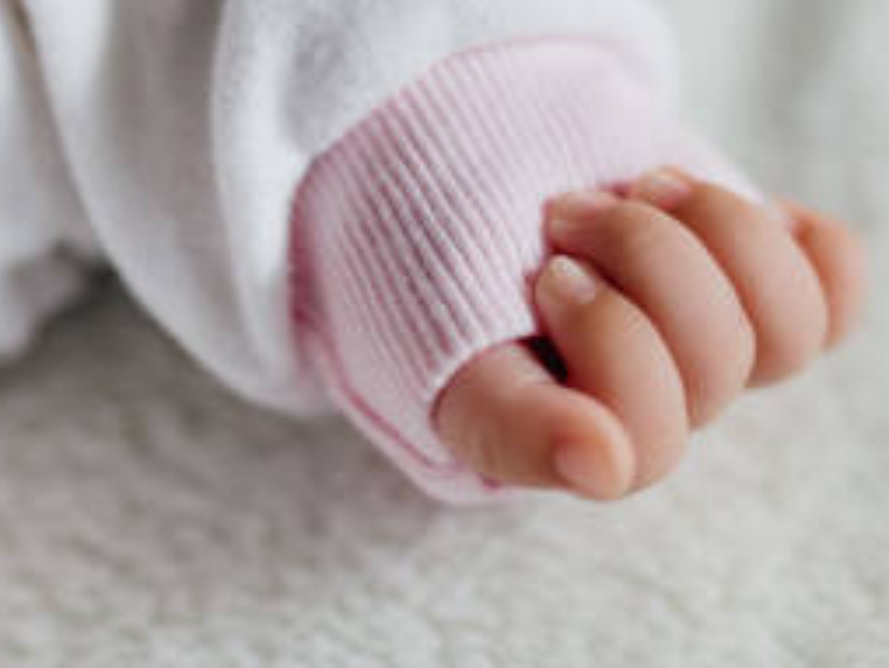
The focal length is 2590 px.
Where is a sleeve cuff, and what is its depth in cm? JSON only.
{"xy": [460, 229], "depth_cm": 29.4}
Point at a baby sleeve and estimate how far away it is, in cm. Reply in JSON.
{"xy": [302, 64], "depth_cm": 30.7}
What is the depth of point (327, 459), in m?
0.329
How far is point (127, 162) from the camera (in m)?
0.317
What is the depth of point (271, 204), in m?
0.301
